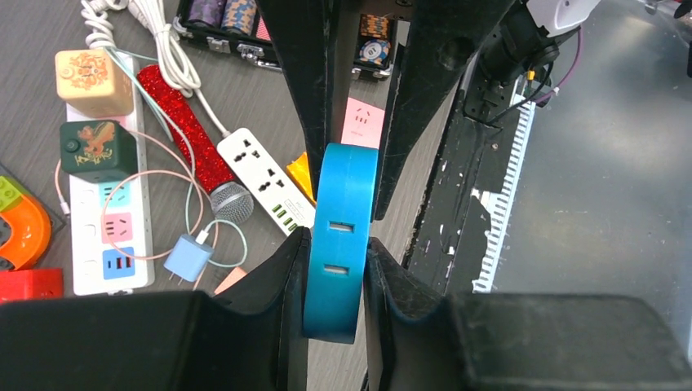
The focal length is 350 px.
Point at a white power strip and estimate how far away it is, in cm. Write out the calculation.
Location: (263, 177)
Edge pixels: (253, 194), (282, 171)
Apparent size = sqrt((282 - 253)^2 + (194 - 171)^2) = 37 px
Physical size: about 4.8 cm
Depth = focal length * physical size / apparent size = 350 * 4.8 / 37 = 45.4 cm
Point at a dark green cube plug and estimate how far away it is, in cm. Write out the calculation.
Location: (97, 142)
Edge pixels: (99, 120), (99, 182)
Apparent size = 182 - 120 = 62 px
Physical size: about 6.9 cm
Depth = focal length * physical size / apparent size = 350 * 6.9 / 62 = 39.0 cm
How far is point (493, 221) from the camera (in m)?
0.526
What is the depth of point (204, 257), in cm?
42.4
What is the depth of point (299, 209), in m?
0.454
